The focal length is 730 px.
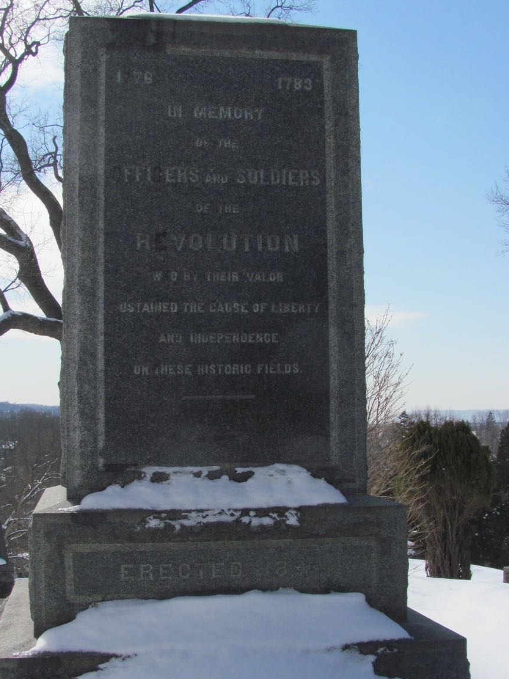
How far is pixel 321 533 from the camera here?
338 centimetres

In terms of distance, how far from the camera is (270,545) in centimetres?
333

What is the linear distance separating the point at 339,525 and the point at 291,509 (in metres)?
0.24

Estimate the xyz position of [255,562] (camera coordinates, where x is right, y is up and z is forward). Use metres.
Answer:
(0.01, -1.03, 3.32)

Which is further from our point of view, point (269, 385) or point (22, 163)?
point (22, 163)

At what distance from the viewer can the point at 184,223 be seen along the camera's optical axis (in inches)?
146

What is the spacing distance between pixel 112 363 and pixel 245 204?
1066 millimetres

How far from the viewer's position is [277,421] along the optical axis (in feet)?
12.2

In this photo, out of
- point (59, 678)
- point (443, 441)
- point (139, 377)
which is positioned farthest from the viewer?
point (443, 441)

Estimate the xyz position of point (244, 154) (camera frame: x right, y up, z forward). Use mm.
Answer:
(-52, 953, 3829)

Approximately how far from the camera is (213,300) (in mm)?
3699

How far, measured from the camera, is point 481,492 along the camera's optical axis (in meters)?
15.3

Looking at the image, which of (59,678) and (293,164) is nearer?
(59,678)

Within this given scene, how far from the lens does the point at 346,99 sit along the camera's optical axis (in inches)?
156

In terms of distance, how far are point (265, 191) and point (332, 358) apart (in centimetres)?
93

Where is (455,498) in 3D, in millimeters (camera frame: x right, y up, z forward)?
(4285, -3393, 15564)

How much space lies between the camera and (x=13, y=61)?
17286mm

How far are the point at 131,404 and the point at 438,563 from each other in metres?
13.8

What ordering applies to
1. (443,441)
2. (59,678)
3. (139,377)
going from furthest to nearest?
(443,441) → (139,377) → (59,678)

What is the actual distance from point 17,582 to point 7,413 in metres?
60.4

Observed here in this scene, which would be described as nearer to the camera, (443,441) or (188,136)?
(188,136)

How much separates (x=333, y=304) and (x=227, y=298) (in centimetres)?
56

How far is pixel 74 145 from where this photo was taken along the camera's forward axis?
12.0 ft
